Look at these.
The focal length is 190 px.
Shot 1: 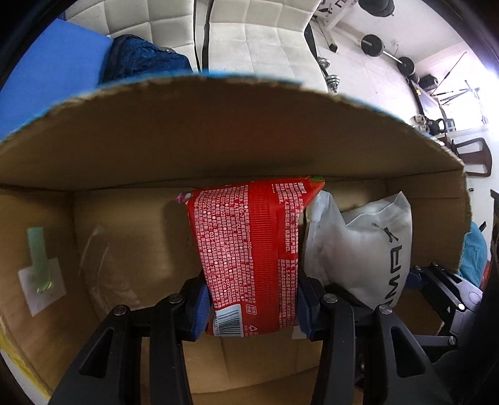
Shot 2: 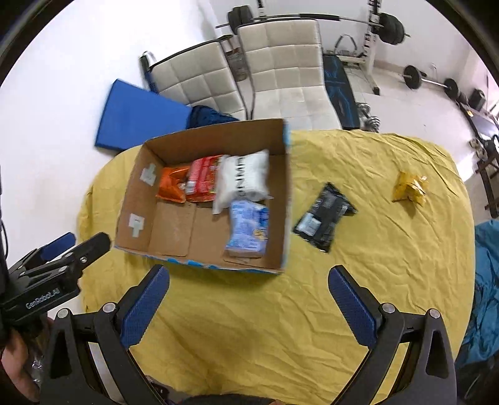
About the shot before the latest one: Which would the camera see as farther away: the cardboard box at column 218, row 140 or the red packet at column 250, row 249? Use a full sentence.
Between the cardboard box at column 218, row 140 and the red packet at column 250, row 249, the more distant from the lens is the red packet.
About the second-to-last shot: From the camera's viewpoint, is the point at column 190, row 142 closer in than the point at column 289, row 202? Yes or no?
Yes
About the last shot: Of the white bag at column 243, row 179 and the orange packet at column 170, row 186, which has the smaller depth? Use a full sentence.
For the white bag at column 243, row 179 versus the orange packet at column 170, row 186, closer to the camera is the white bag.
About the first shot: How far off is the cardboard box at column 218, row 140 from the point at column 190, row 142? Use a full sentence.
In the real scene, the point at column 190, row 142 and the cardboard box at column 218, row 140 are separated by 10 millimeters, point to point.
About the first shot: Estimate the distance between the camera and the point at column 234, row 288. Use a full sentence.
The range from the camera to the point at column 234, row 288 is 99 millimeters.
